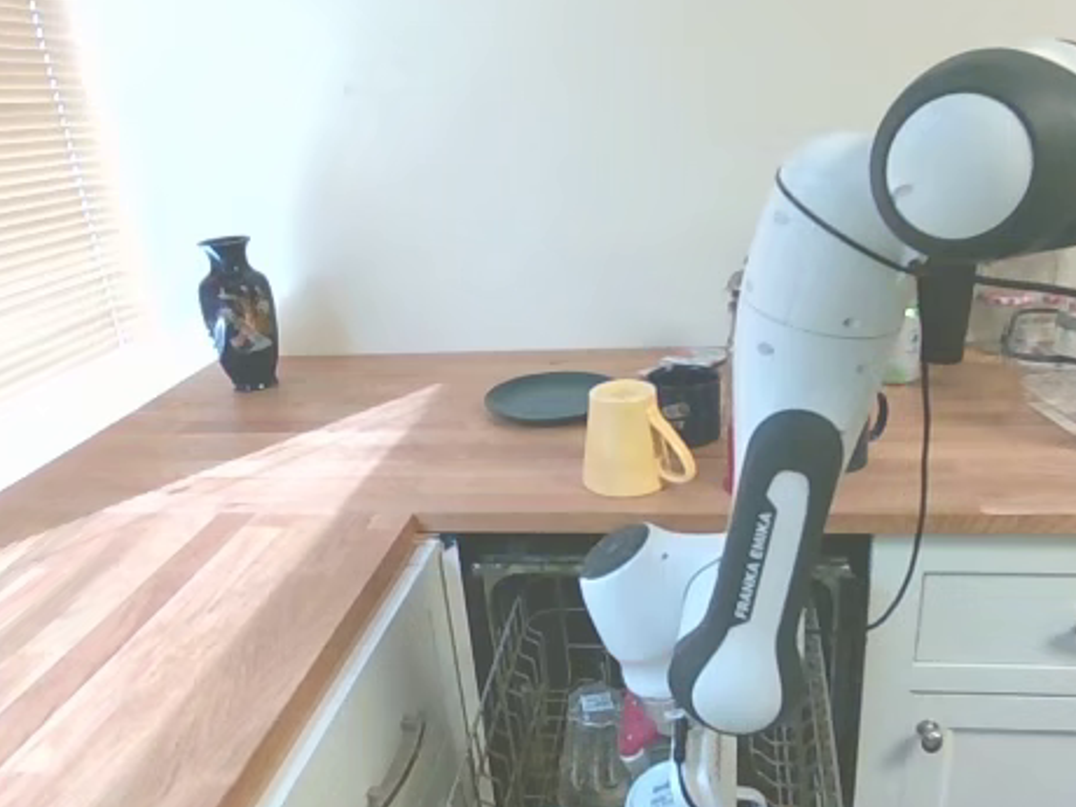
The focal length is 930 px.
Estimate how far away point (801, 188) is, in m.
0.581
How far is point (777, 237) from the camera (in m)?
0.599
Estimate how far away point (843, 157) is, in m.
0.564
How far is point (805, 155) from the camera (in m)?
0.585
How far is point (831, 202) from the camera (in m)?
0.567
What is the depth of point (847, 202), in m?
0.562
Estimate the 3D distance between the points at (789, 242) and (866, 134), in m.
0.079
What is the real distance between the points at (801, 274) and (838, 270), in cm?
2.3
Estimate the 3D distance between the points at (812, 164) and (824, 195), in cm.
2.2
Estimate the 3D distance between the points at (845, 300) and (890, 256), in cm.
3.7
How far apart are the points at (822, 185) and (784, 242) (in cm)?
4.1
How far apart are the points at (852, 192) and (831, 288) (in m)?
0.058
